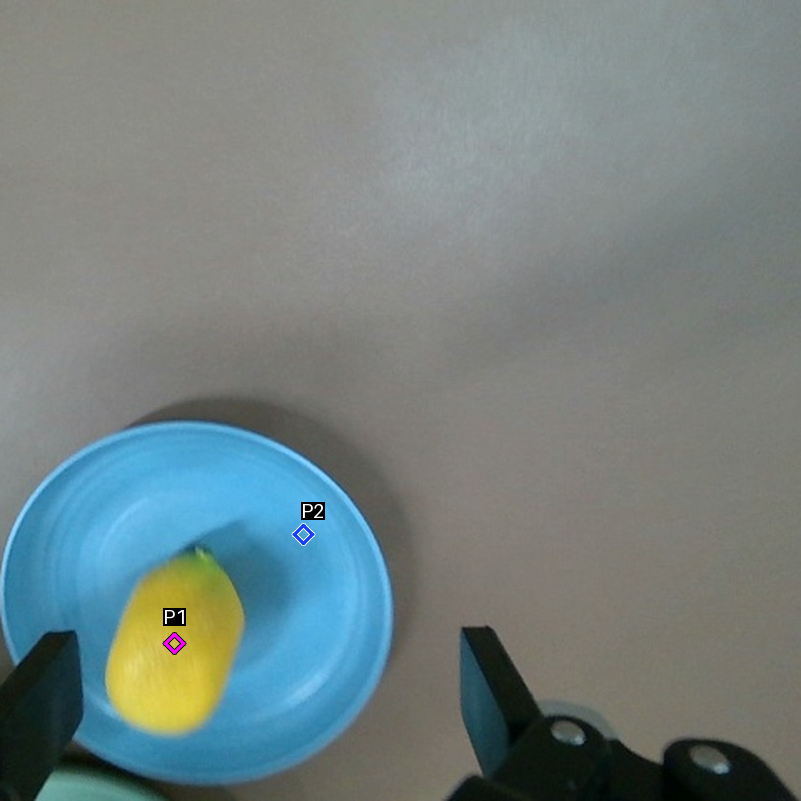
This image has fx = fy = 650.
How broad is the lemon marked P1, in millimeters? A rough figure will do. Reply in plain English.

Edge to edge, the lemon marked P1 spans 58mm.

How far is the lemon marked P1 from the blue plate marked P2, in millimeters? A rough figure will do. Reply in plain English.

The distance from the lemon marked P1 to the blue plate marked P2 is 83mm.

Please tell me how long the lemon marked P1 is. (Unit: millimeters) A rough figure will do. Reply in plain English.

Tip to tip, the lemon marked P1 measures about 86mm.

